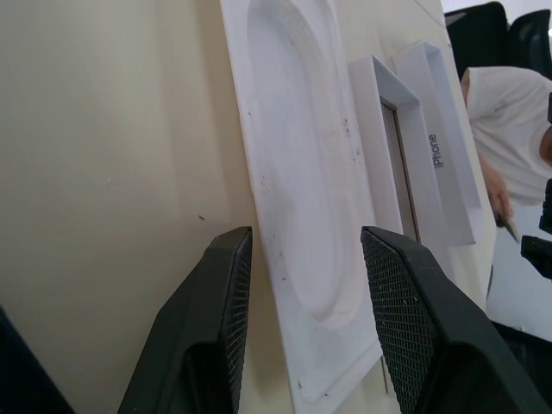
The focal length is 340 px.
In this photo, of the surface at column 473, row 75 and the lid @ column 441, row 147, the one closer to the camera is the lid @ column 441, row 147.
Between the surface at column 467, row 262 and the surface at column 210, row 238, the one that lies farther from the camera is the surface at column 467, row 262.
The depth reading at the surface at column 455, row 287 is 6.7 cm.
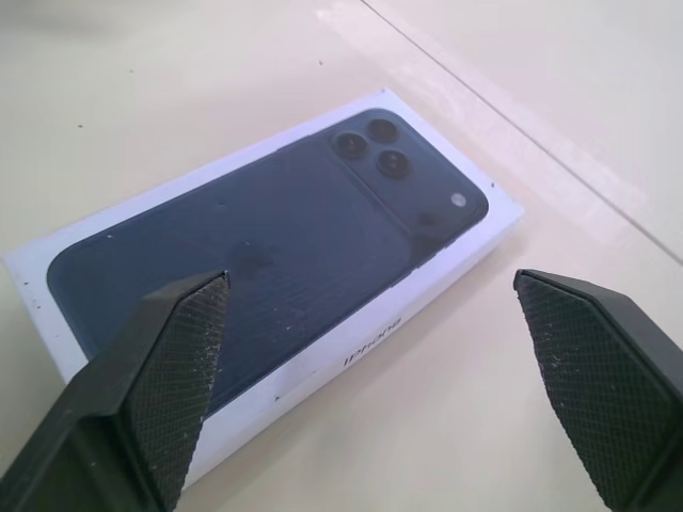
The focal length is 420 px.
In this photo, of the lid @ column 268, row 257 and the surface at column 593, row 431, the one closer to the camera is the surface at column 593, row 431.
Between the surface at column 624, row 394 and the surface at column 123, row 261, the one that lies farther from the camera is the surface at column 123, row 261.
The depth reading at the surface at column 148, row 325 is 6.9 cm.
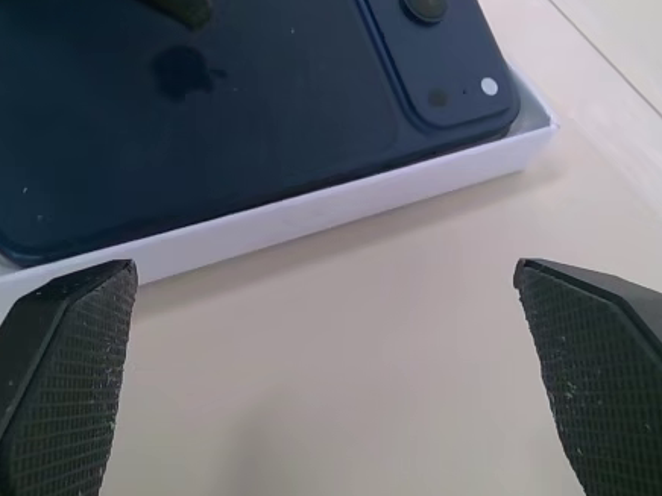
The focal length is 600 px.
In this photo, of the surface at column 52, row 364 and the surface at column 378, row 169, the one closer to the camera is the surface at column 52, row 364.
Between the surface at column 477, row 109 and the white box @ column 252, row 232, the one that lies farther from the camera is the surface at column 477, row 109.
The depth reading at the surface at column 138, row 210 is 13.6 cm.
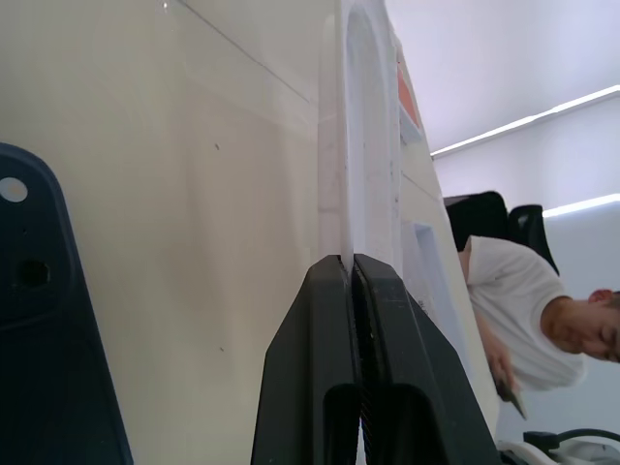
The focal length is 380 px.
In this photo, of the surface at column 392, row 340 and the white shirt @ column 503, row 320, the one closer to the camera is the surface at column 392, row 340.
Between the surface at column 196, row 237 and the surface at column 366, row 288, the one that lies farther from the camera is the surface at column 196, row 237.
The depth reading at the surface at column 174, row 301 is 13.3 cm.
